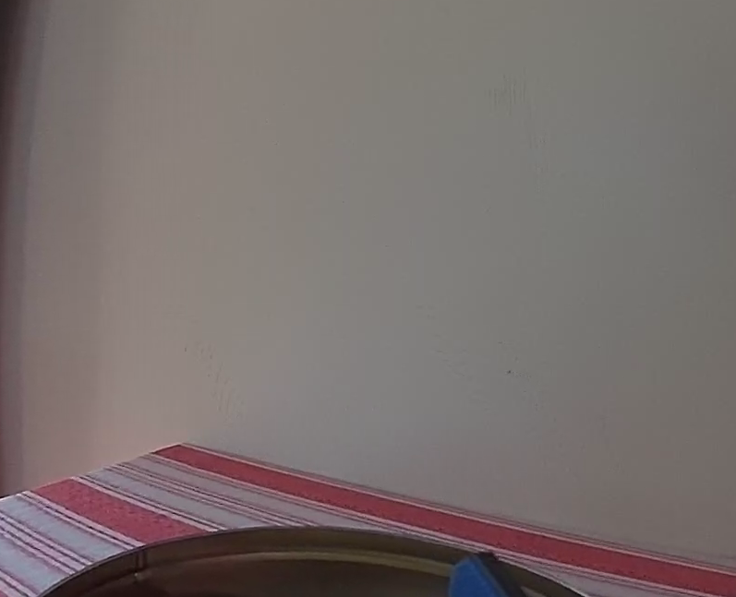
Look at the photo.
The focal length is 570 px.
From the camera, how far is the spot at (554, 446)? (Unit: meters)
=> Estimated at 0.495 meters.
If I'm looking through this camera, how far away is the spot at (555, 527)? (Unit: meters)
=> Somewhere near 0.491 meters.
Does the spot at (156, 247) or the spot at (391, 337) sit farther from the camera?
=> the spot at (156, 247)
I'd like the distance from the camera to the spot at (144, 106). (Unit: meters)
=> Its depth is about 0.652 meters.
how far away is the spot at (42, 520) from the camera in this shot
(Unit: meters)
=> Maybe 0.355 meters.
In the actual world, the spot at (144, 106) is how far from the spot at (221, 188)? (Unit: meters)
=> About 0.171 meters, straight-line.
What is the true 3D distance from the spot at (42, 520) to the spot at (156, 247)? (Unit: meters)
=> 0.371 meters or so.
